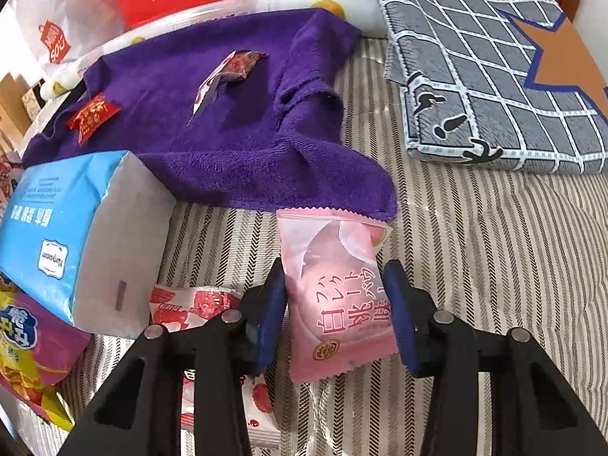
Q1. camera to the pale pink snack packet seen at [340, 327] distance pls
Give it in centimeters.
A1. 8.6

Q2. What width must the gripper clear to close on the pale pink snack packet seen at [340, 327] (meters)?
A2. 0.036

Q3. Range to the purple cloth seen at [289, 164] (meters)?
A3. 0.118

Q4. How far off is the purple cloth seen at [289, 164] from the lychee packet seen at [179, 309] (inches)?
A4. 3.3

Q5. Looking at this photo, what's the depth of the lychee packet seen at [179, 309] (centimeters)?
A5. 9.8

